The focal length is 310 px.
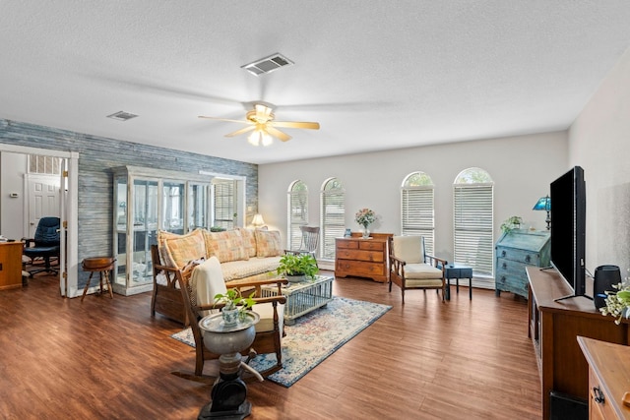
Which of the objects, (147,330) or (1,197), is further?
(1,197)

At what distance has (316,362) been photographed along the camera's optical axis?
8.95 ft

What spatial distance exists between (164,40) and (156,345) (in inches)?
110

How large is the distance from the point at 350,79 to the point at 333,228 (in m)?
4.52

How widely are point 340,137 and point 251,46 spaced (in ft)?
9.62

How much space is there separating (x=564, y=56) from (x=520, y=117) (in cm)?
173

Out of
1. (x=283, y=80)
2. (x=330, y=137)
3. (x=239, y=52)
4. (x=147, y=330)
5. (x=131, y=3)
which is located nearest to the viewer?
(x=131, y=3)

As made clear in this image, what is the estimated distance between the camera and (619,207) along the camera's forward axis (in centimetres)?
242

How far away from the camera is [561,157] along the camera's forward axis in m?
4.70

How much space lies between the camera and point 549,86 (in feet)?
9.83

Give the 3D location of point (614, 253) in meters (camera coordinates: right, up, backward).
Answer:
(2.48, -0.36, -2.53)

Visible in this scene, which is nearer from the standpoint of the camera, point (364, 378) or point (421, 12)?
point (421, 12)

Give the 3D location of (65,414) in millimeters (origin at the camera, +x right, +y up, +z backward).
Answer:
(-1670, -1370, -2051)

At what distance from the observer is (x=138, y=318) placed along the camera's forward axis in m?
3.89

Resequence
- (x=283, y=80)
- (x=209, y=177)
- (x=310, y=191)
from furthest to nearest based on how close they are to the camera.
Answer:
(x=310, y=191)
(x=209, y=177)
(x=283, y=80)

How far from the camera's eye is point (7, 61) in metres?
2.49

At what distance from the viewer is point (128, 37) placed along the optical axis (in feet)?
7.13

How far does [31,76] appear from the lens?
2779mm

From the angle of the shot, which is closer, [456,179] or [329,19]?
[329,19]

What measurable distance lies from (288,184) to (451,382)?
19.1ft

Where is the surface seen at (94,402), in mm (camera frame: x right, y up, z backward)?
(-1569, -1370, -2176)

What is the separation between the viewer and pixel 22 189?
25.3 feet

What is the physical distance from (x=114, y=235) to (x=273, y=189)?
365cm
